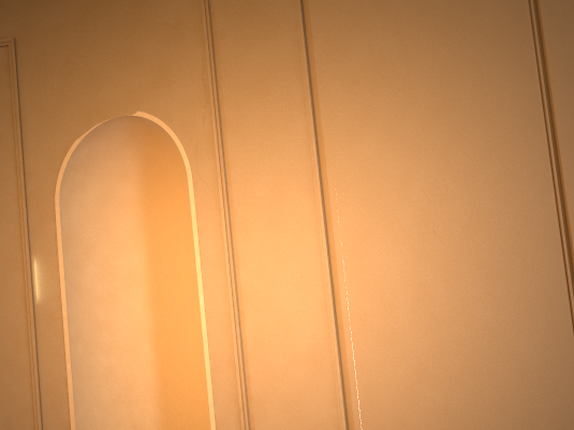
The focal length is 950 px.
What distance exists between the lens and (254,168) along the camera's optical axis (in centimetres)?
546

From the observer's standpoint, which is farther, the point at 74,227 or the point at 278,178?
the point at 74,227

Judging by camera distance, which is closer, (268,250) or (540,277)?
(540,277)

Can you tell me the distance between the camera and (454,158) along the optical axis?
14.6ft

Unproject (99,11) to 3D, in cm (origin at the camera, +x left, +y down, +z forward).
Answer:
(119, -128, 612)

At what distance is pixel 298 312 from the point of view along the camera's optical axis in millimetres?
5171

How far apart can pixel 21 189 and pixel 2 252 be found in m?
0.42

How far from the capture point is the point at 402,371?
15.3 feet

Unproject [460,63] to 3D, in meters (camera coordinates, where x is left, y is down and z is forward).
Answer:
(-0.79, -0.68, 4.43)

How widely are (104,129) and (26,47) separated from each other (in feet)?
2.50

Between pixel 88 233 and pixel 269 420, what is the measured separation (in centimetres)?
183

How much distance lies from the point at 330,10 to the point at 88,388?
2.72 meters

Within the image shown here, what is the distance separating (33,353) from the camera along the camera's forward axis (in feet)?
19.0

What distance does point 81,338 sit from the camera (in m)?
5.91

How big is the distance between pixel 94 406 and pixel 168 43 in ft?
7.54

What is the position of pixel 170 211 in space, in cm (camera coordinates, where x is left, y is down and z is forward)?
(77, -2, 623)

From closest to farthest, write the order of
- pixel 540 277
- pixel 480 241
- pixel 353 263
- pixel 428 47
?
pixel 540 277 → pixel 480 241 → pixel 428 47 → pixel 353 263

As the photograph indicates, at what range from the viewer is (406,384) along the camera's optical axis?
4632 mm

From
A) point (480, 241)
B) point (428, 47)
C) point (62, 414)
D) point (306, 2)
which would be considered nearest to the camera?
point (480, 241)

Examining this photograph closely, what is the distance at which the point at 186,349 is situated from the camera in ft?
19.8

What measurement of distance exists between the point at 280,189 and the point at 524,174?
1652 mm

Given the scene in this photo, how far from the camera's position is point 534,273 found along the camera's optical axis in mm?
3967
